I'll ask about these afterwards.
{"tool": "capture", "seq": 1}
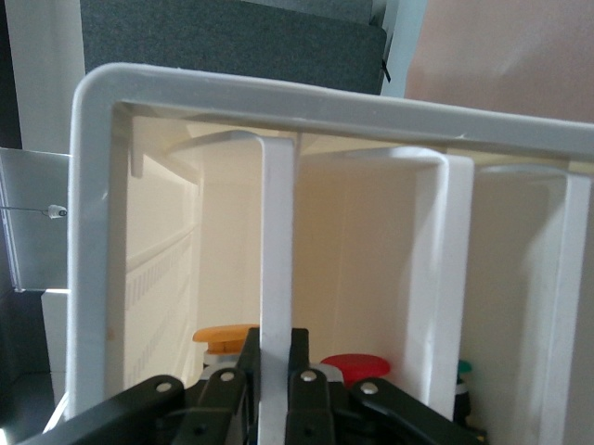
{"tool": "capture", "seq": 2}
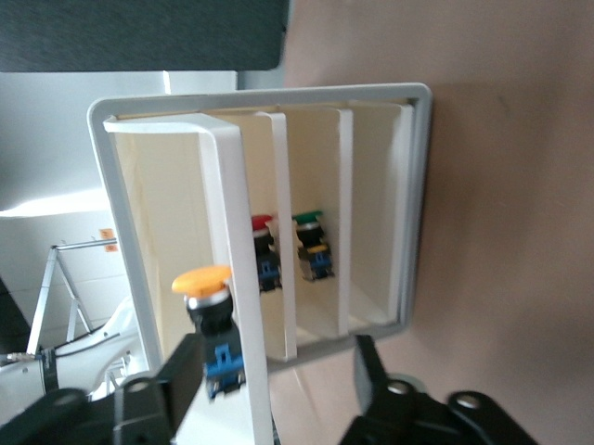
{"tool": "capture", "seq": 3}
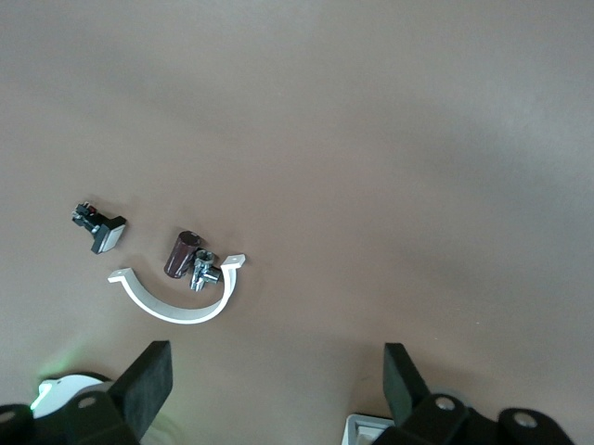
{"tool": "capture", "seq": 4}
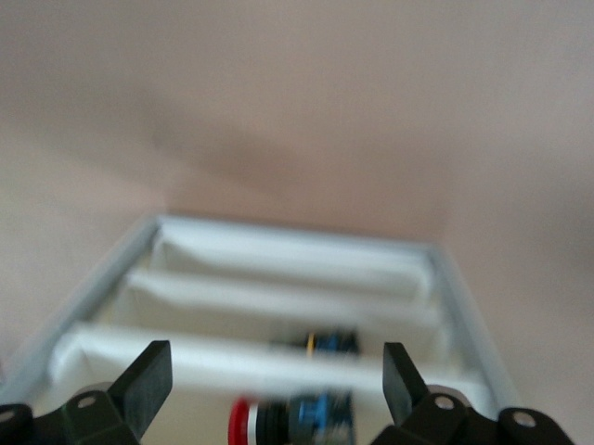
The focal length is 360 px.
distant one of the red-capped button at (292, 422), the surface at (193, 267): The surface at (193, 267)
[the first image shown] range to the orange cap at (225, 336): 0.180 metres
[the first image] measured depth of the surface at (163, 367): 0.226 metres
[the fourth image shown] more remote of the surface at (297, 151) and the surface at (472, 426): The surface at (297, 151)
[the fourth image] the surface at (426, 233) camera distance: 0.333 metres
